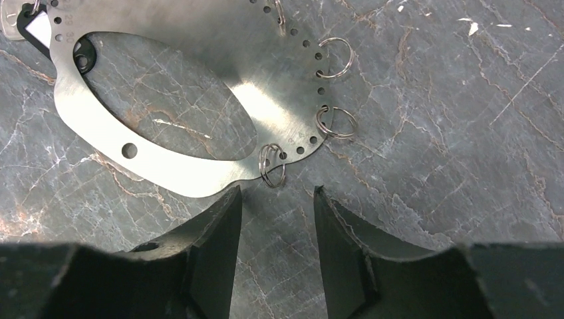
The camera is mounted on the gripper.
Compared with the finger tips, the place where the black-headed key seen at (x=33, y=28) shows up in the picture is higher.
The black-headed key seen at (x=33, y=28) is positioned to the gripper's left.
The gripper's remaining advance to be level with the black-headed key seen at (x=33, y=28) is 7.6 cm.
